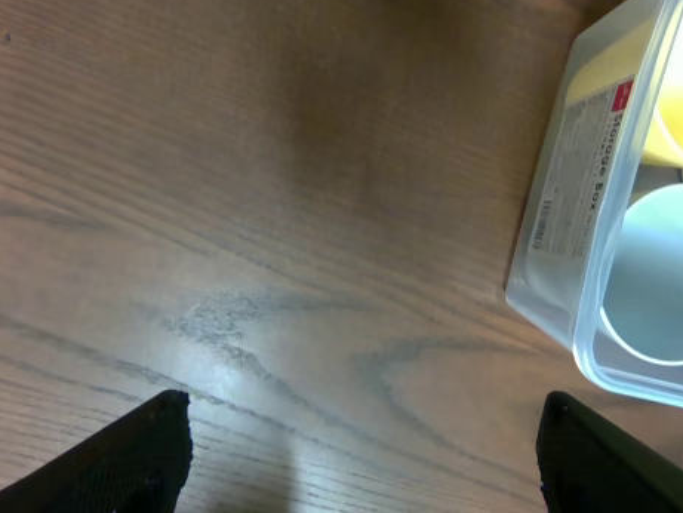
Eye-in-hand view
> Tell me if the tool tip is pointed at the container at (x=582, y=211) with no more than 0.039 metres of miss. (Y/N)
N
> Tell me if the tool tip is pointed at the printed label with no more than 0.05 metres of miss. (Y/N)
N
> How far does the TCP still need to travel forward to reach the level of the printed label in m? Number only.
0.145
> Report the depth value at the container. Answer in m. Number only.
0.206
